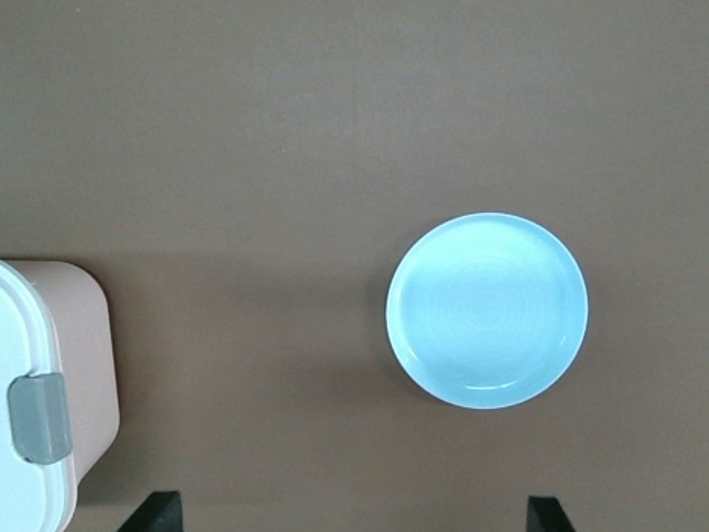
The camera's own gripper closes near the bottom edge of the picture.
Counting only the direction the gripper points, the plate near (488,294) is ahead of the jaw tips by 38.8 cm.
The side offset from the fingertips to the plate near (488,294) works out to 9.8 cm to the right.
